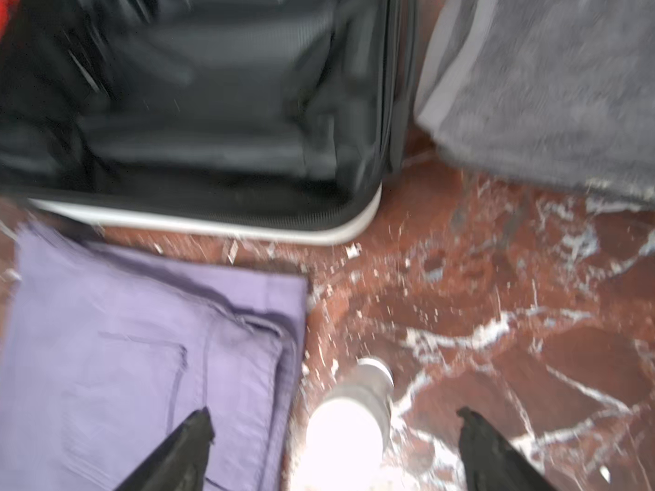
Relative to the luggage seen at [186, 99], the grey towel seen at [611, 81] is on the right in the image.
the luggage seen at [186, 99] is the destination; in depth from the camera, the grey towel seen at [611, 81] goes farther
